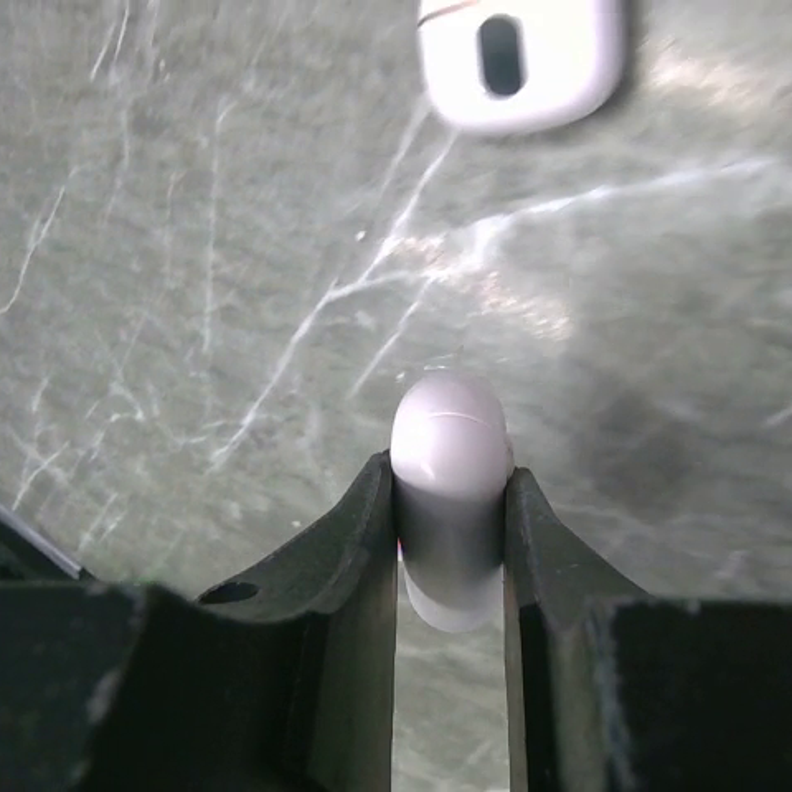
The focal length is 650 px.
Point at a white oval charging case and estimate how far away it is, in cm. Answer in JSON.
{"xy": [513, 66], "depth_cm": 16.0}
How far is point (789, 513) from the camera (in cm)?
18.6
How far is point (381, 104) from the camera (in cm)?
20.3
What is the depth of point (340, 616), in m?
0.075
